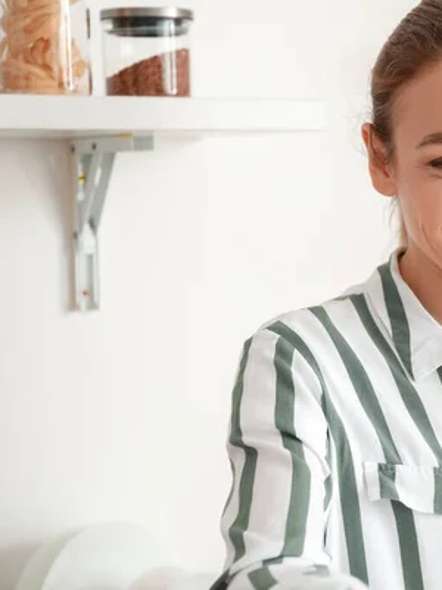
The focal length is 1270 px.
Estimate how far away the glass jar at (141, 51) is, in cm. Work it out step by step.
Edge pixels: (102, 51), (190, 51)
True span ≈ 8.9 cm
Apparent span = 190 - 102 = 88 px
Distance from the camera = focal length · true span / apparent span = 1270 · 8.9 / 88 = 128.4 cm
